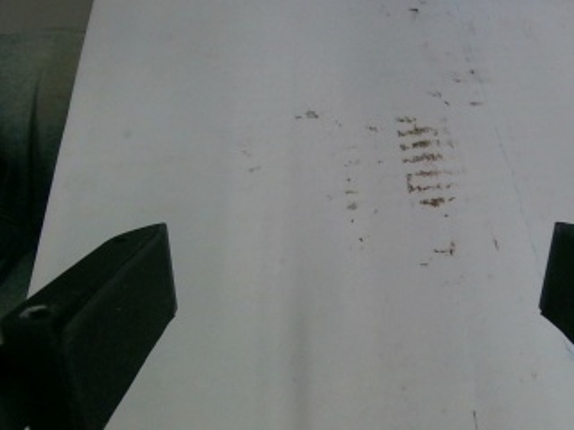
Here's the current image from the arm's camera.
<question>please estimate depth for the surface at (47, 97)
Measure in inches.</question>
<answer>16.6 in</answer>
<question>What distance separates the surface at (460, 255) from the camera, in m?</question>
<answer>0.236 m</answer>
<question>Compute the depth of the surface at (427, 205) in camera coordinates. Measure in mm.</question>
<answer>249 mm</answer>
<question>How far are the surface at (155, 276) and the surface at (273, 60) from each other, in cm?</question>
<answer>24.5 cm</answer>
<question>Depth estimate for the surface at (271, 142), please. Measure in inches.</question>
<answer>10.5 in</answer>
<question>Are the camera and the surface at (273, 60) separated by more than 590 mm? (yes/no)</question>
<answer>no</answer>
